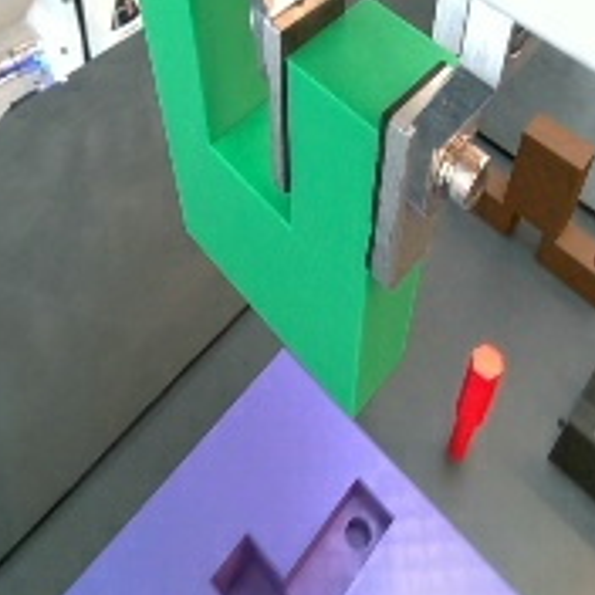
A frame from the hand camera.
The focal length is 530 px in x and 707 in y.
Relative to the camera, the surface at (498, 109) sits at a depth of 62.1cm.
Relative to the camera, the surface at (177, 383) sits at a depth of 48.0cm.
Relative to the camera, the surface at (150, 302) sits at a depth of 46.3cm.
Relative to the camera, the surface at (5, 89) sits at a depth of 69.0cm.
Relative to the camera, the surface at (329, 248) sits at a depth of 15.9cm.
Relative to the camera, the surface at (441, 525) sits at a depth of 35.7cm.
